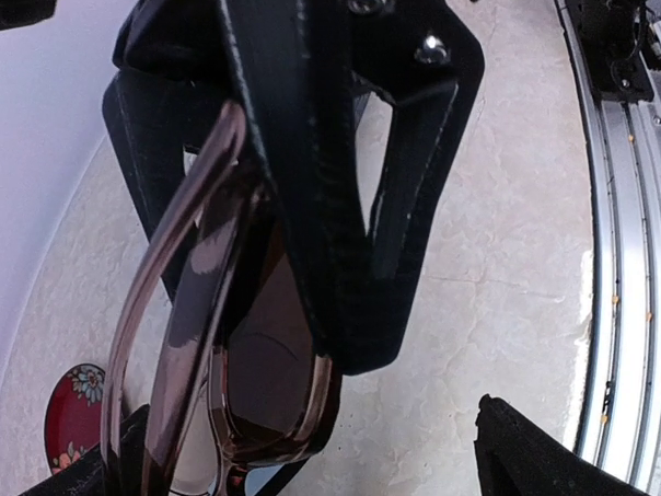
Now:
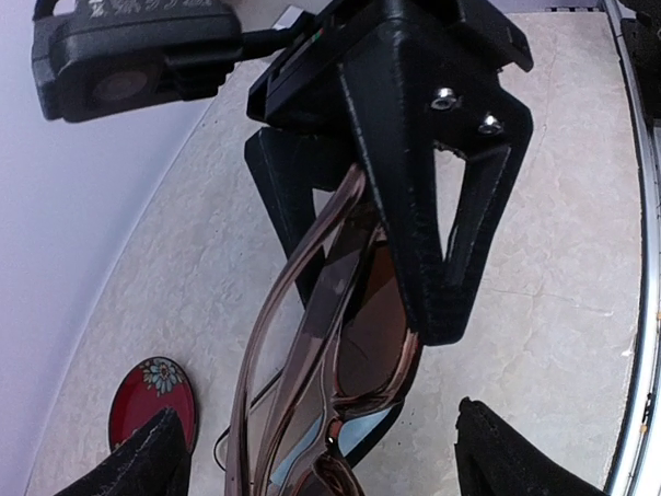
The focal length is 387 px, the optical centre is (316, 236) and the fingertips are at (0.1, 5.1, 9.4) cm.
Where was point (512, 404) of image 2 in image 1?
[459, 401]
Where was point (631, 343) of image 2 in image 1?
[586, 329]
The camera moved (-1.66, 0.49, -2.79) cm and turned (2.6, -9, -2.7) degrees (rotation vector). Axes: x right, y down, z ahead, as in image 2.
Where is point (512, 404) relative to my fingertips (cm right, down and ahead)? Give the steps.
Same point in image 1: (459, 401)
Lens distortion: too large to triangulate
Estimated depth: about 24.0 cm
Right of the camera: about 14.4 cm
Down from the camera: about 12.3 cm
From the fingertips = (right, down, depth) - fingertips = (14.4, 12.3, 24.0) - (0.1, 5.1, 9.4) = (14.3, 7.2, 14.6) cm
Between the fingers? no
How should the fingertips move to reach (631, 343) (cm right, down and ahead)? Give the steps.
Same point in image 1: (586, 329)
Lens distortion: too large to triangulate
Estimated depth: about 21.2 cm
Right of the camera: about 23.4 cm
Down from the camera: about 7.9 cm
From the fingertips = (right, down, depth) - fingertips = (23.4, 7.9, 21.2) - (0.1, 5.1, 9.4) = (23.3, 2.8, 11.8) cm
Between the fingers? no
